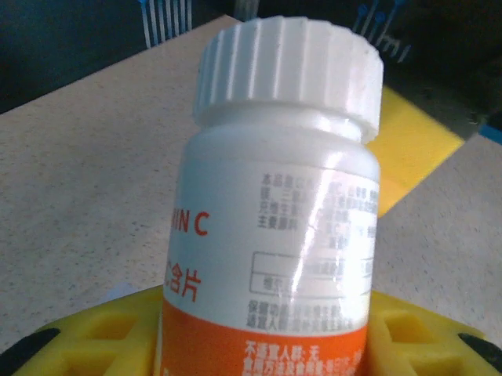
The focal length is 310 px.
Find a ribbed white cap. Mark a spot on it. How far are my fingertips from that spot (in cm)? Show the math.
Where the fingertips would meet: pixel (255, 299), depth ~ 9.3 cm
Ribbed white cap: pixel (302, 62), depth ~ 5.0 cm
Forward = object depth - fingertip depth = 5.0 - 9.3 = -4.3 cm
Right of the fingertips ~ 0.7 cm
Down from the fingertips ~ -5.5 cm
Straight-line distance = sqrt(forward**2 + right**2 + down**2) = sqrt((-4.3)**2 + 0.7**2 + (-5.5)**2) = 7.0 cm
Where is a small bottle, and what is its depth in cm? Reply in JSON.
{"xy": [267, 286], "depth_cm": 4.9}
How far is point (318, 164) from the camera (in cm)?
5.1
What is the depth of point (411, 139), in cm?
12.9
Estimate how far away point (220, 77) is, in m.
0.055
